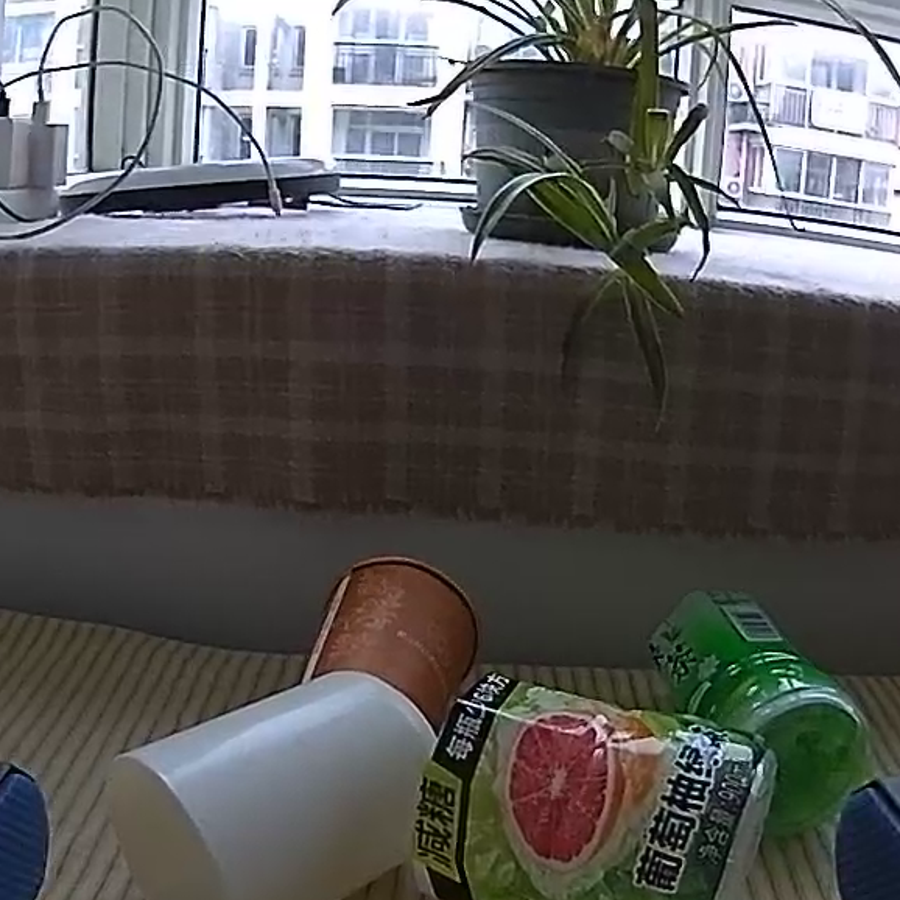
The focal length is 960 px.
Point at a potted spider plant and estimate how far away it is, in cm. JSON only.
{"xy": [572, 59], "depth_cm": 54.3}
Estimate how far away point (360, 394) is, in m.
0.467
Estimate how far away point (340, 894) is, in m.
0.278
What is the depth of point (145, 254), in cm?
45.1
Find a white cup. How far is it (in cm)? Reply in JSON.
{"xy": [253, 818], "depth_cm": 25.6}
